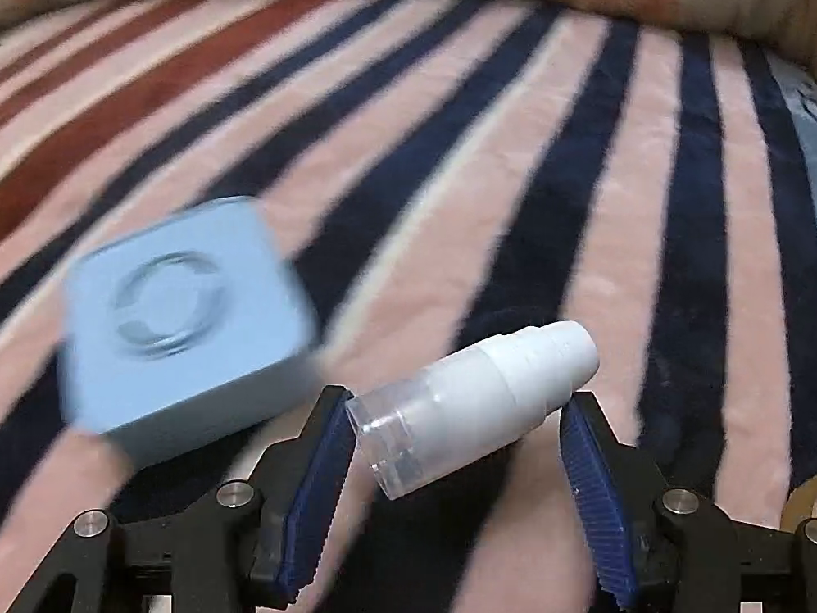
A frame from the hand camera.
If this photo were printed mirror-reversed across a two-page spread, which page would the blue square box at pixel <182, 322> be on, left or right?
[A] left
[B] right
B
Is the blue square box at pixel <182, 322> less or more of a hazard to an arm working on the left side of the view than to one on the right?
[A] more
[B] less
A
